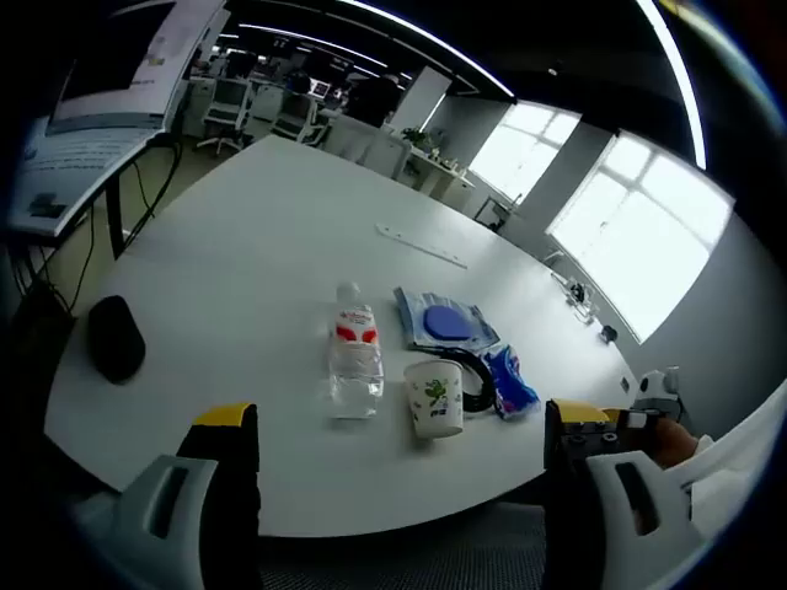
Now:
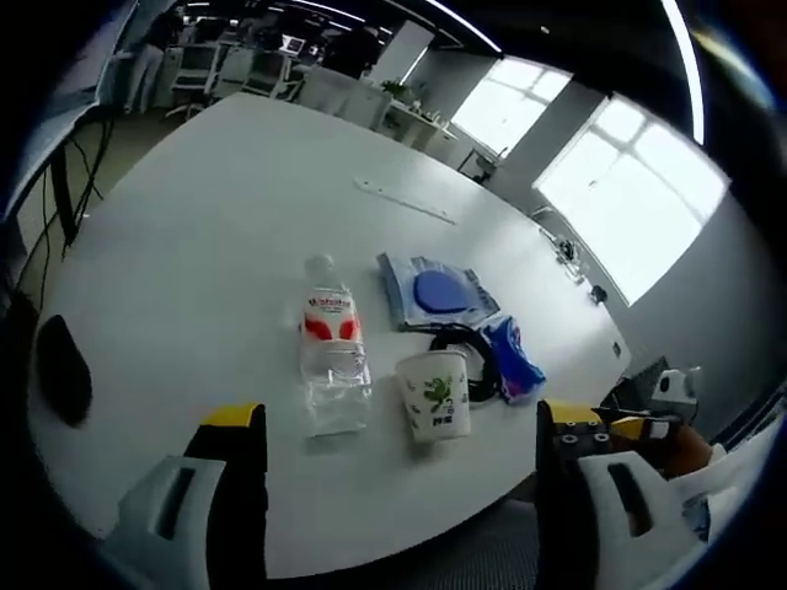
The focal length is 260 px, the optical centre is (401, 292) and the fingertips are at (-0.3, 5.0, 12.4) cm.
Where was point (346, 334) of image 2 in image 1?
[367, 339]
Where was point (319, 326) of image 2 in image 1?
[347, 331]
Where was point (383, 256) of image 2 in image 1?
[398, 290]
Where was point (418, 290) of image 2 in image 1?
[427, 320]
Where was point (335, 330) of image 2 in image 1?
[359, 335]
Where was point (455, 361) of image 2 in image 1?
[451, 368]
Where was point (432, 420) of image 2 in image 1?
[430, 413]
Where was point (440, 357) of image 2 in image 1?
[439, 363]
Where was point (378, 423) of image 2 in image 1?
[386, 416]
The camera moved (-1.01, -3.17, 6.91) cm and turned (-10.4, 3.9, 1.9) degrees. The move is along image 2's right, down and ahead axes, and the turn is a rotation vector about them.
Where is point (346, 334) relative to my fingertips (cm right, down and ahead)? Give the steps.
Match in image 1: (367, 339)
Lens distortion: small
Corrected for the turn = (367, 339) rotated by (10.4, -3.9, -1.9) degrees = (350, 293)
Parallax in y = 293 − 334 = -41 px
Pixels from centre = 293 − 292 = 1 px
Depth = (focal length × move down − pixels from centre × move ahead) / parallax = (260 × (-3.17) − 1 × 6.91) / (-41) = (-824.2 − 6.91) / (-41) = -831.11 / (-41) = 20.3 cm
Right of the camera ≈ -4.4 cm
Down from the camera ≈ 3.4 cm
Offset = (right, down, depth) − fingertips = (-4.4, 3.4, 20.3) − (-0.3, 5.0, 12.4) = (-4.1, -1.6, 7.9) cm
Between the fingers? no
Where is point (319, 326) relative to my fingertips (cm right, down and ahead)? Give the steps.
Match in image 1: (347, 331)
Lens distortion: small
Corrected for the turn = (347, 331) rotated by (10.4, -3.9, -1.9) degrees = (329, 286)
Parallax in y = 286 − 326 = -40 px
Pixels from centre = 286 − 292 = -6 px
Depth = (focal length × move down − pixels from centre × move ahead) / parallax = (260 × (-3.17) − (-6) × 6.91) / (-40) = (-824.2 − (-41.46)) / (-40) = -782.74 / (-40) = 19.6 cm
Right of the camera ≈ -6.5 cm
Down from the camera ≈ 2.7 cm
Offset = (right, down, depth) − fingertips = (-6.5, 2.7, 19.6) − (-0.3, 5.0, 12.4) = (-6.2, -2.3, 7.2) cm
Between the fingers? no
